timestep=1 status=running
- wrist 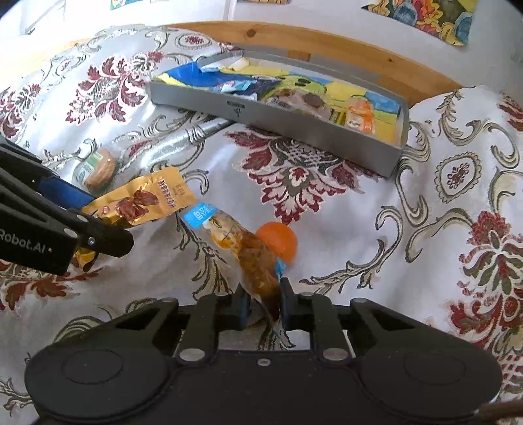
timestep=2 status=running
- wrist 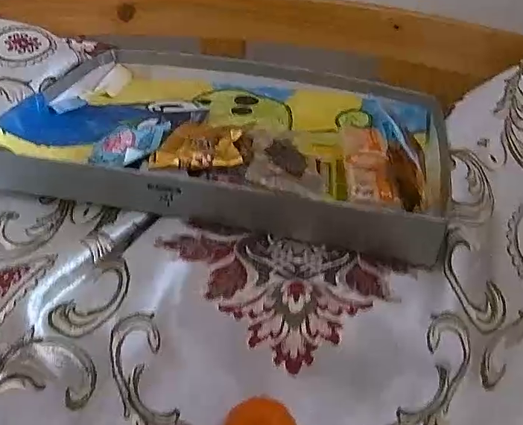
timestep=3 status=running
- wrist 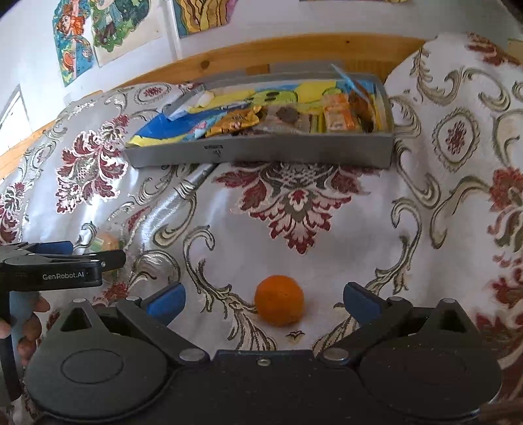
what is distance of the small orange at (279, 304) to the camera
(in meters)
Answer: Roughly 0.167 m.
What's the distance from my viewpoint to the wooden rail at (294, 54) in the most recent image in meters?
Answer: It's roughly 0.371 m from the lens.
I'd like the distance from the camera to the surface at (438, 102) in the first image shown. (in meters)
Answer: That's 0.266 m.
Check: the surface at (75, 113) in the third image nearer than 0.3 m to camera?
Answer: No
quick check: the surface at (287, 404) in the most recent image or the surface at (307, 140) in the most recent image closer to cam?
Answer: It's the surface at (287, 404) in the most recent image.
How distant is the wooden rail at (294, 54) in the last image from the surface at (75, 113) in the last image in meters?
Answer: Close to 0.459 m.
